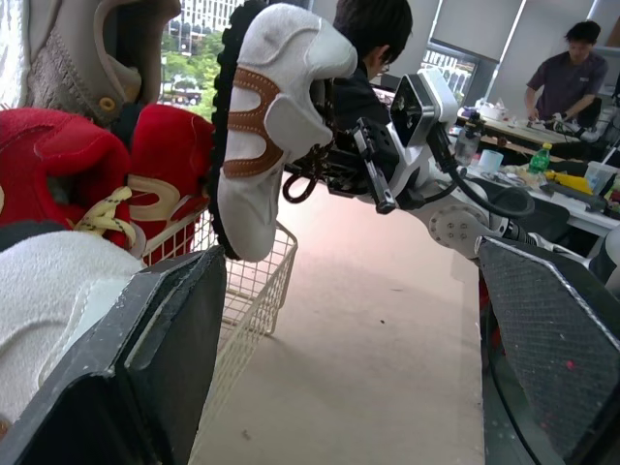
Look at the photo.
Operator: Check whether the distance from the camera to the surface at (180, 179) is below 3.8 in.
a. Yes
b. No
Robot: b
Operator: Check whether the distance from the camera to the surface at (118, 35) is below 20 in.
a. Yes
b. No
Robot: a
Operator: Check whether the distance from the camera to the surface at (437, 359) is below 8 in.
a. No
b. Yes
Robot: a
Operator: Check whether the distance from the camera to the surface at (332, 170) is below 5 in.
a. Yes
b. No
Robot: b
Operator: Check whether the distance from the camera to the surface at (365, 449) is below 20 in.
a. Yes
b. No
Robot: a
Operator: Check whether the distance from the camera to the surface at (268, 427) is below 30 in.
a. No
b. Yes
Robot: b
